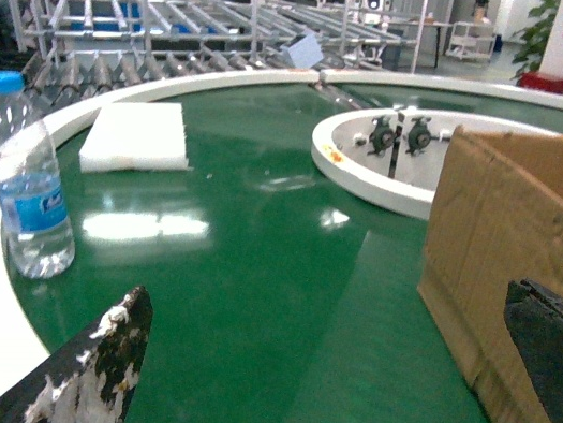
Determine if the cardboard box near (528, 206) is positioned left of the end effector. No
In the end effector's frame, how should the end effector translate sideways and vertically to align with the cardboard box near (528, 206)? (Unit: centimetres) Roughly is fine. 16 to the right, then 9 down
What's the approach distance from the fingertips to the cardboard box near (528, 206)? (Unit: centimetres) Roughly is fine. 19
